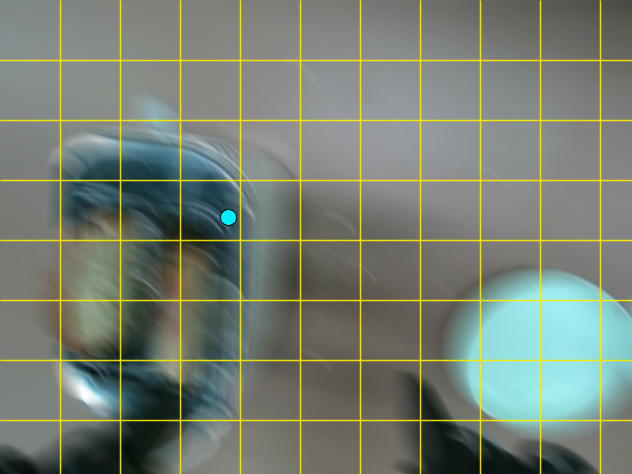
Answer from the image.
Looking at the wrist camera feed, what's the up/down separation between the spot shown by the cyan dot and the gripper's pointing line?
up 6.9 cm

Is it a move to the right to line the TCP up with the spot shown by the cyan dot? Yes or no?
no

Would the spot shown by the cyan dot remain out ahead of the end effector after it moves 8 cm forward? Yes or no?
yes

